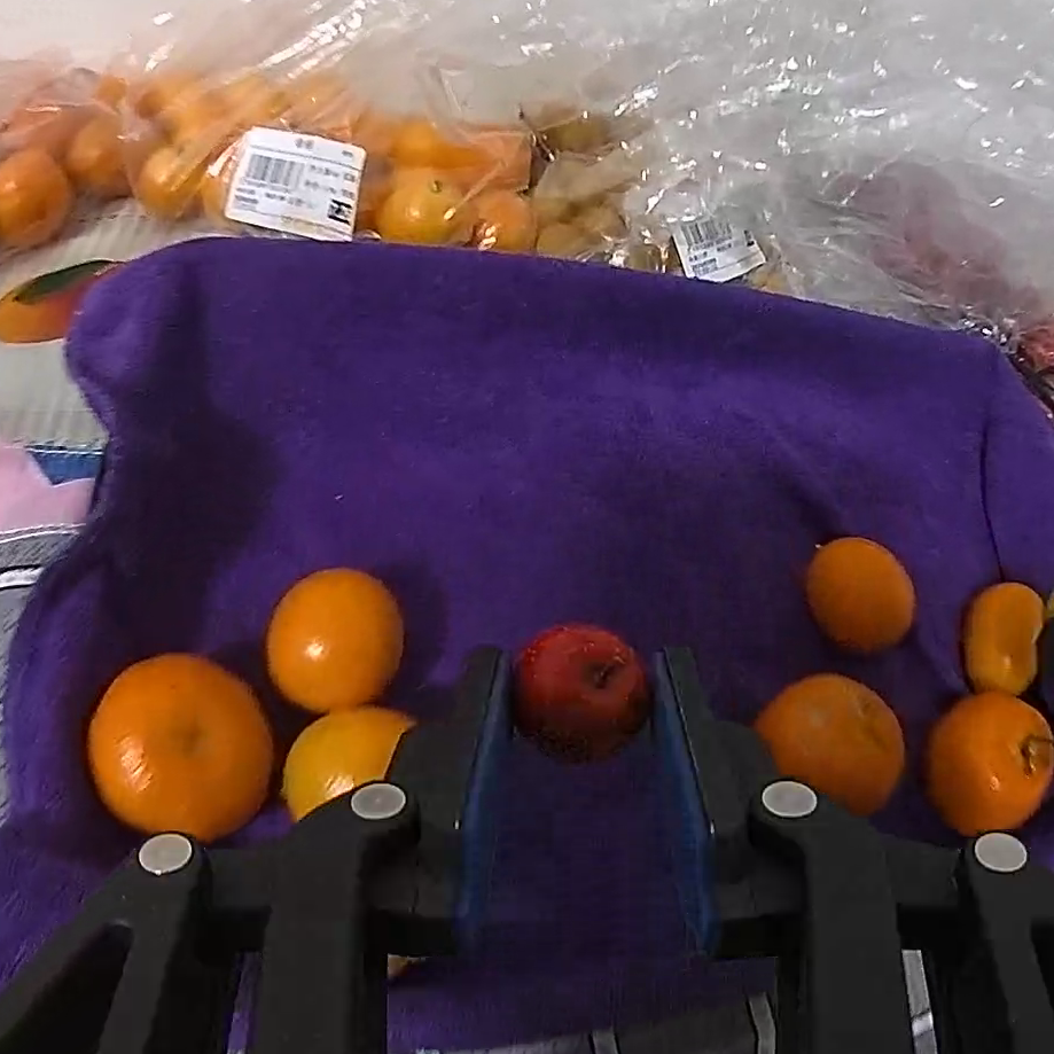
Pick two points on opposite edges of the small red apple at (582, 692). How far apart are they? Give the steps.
Actual size ≈ 2.3 cm
Opposite edges: (582, 624), (582, 760)
Size in the image = 760 − 624 = 136 px
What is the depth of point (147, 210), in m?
0.229
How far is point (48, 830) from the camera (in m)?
0.093
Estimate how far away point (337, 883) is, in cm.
6.2
